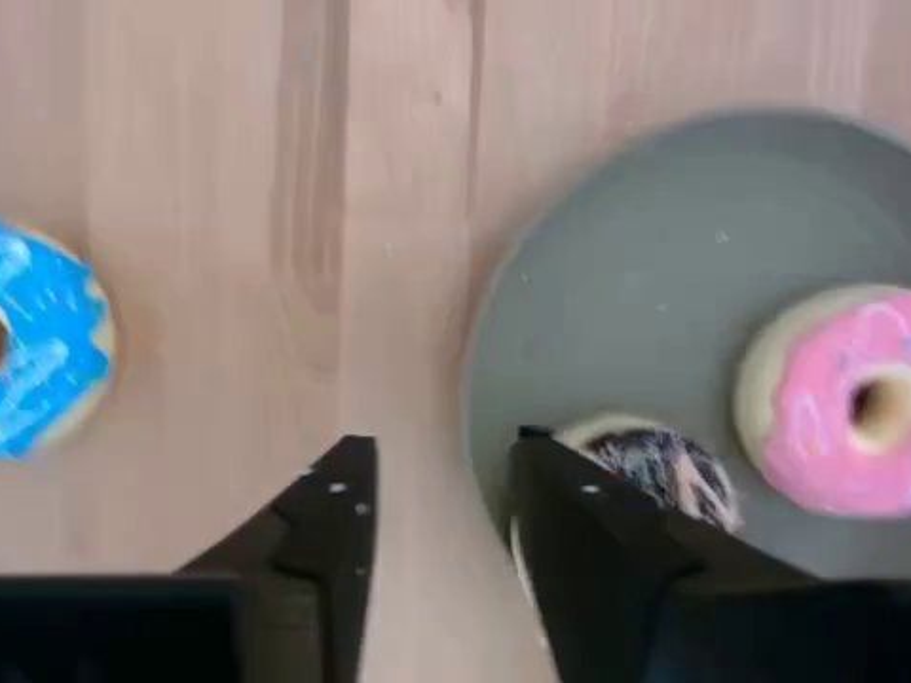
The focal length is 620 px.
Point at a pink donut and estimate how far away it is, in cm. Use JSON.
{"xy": [864, 370], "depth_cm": 20.4}
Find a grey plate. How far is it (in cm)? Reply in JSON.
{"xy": [763, 207], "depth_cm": 22.3}
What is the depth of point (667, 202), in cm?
22.2
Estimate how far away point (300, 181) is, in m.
0.223
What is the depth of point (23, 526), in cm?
24.2
